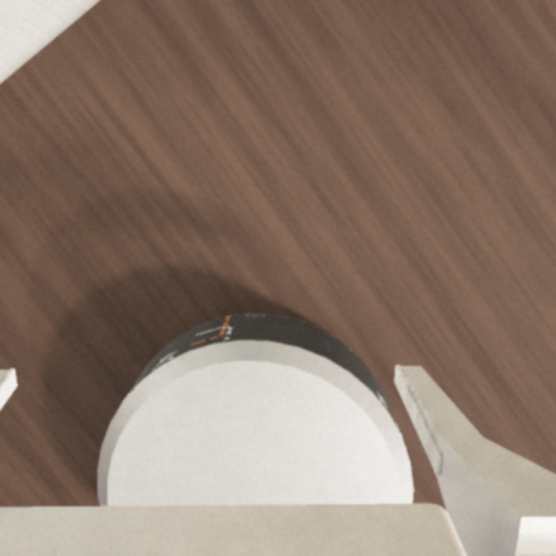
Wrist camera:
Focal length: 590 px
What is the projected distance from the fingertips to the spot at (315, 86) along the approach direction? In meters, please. 0.064 meters
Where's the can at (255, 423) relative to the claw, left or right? right
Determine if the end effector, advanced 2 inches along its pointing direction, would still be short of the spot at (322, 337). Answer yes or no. no
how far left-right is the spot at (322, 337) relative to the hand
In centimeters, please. right by 3.0 centimeters
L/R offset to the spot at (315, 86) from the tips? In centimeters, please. right by 2.9 centimeters
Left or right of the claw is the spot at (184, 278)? left
